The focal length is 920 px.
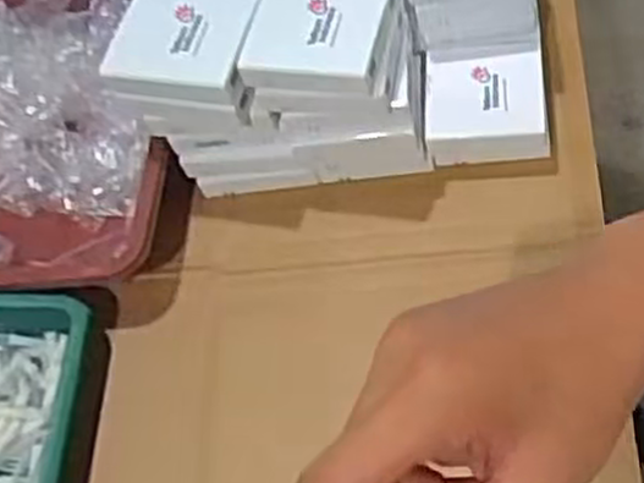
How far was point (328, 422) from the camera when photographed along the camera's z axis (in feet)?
2.027

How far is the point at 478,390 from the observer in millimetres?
283

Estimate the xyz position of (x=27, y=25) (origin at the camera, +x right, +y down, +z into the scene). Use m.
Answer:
(-0.214, -0.164, 0.747)

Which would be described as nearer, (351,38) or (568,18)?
(351,38)

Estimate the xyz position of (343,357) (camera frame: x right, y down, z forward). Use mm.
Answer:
(17, 76, 622)

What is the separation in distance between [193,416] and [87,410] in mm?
70

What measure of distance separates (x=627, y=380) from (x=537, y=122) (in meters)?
0.362

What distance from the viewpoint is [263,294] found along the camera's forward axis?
658mm

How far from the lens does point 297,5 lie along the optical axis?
0.613 meters

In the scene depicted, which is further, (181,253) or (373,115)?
(181,253)

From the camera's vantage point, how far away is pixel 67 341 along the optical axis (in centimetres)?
64.2

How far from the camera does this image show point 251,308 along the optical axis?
652 mm

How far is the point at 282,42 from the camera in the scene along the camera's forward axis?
1.954 feet

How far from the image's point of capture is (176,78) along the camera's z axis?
60.6 centimetres

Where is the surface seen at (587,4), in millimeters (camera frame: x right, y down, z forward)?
(556, -501, 1861)

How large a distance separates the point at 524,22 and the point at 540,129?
8.8cm

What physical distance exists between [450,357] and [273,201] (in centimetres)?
42.0

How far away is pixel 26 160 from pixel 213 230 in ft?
0.471

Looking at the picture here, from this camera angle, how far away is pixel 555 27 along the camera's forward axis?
0.711m

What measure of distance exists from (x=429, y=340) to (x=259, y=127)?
37.0cm
